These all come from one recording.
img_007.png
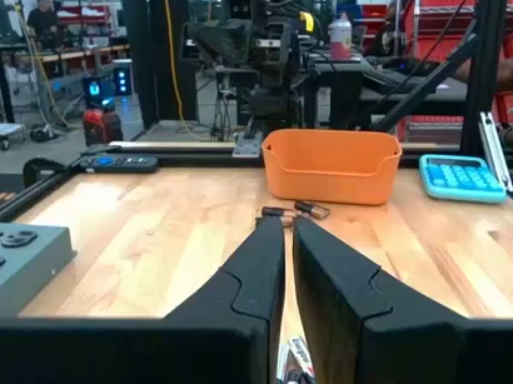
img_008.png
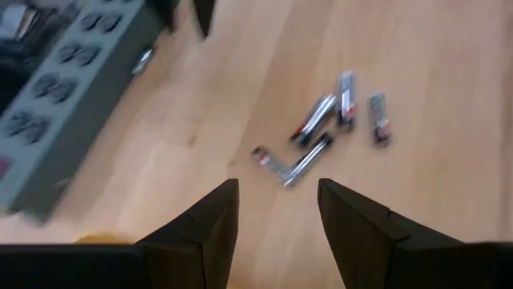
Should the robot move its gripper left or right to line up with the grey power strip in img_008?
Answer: Left.
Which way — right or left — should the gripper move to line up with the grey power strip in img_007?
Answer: Left.
